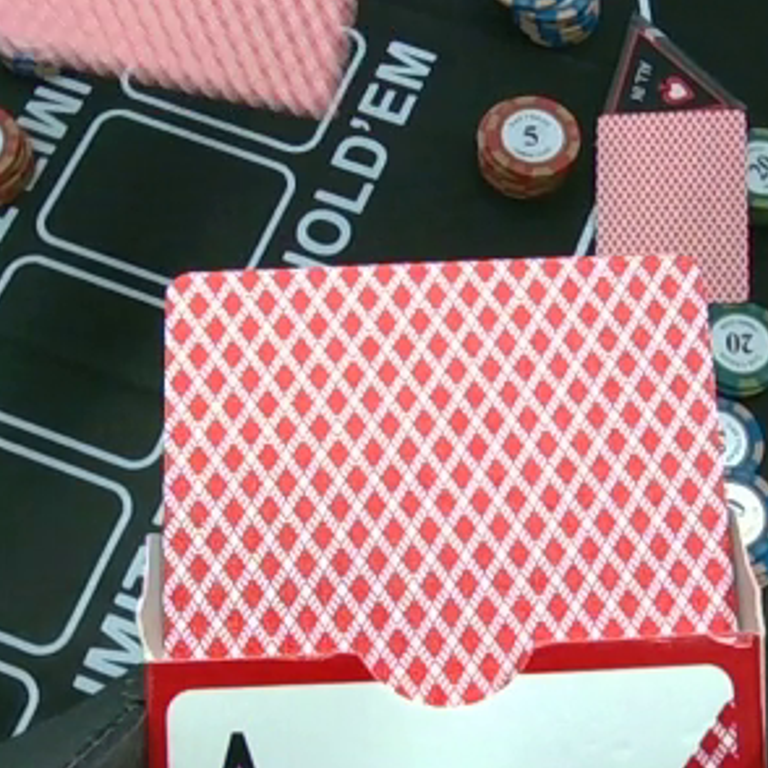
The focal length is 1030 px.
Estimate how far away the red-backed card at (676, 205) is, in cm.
43.6
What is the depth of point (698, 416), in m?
0.115
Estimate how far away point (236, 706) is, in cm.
10.5
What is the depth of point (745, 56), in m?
0.472
